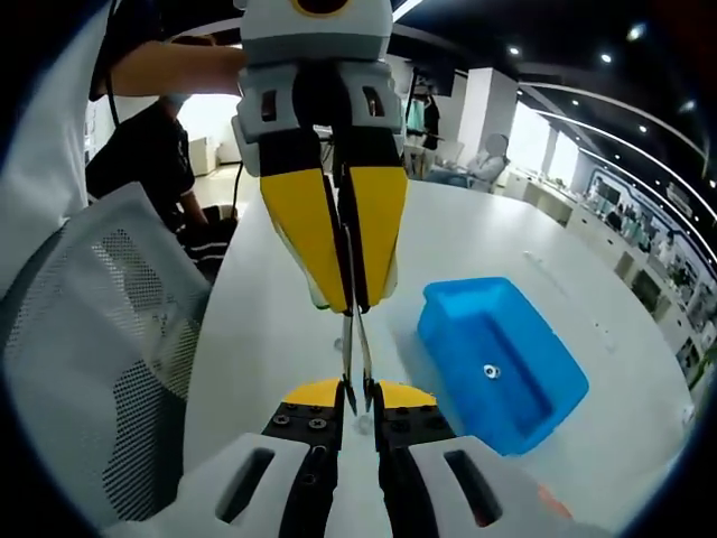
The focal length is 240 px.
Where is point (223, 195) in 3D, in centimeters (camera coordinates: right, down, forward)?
(-158.8, -91.2, 230.5)

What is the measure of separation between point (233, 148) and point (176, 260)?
14.522ft

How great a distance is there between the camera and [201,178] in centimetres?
289.6

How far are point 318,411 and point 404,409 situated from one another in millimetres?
32

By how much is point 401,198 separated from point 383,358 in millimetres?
162

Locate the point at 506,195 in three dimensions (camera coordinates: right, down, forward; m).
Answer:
(2.019, -1.093, 2.706)

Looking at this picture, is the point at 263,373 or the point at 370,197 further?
the point at 263,373

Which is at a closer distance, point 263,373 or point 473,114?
point 263,373

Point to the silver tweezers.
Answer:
(348,346)

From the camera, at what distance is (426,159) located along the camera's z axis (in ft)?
7.160

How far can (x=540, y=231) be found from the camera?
0.590m

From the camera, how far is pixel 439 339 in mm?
193

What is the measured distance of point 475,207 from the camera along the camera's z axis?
622 millimetres

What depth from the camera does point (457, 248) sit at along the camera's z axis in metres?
0.393

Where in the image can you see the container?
[448, 335]

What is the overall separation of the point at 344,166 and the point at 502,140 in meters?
2.646

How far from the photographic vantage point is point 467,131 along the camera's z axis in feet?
10.810

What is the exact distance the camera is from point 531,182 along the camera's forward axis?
2248 mm

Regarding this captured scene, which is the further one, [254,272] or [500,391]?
[254,272]
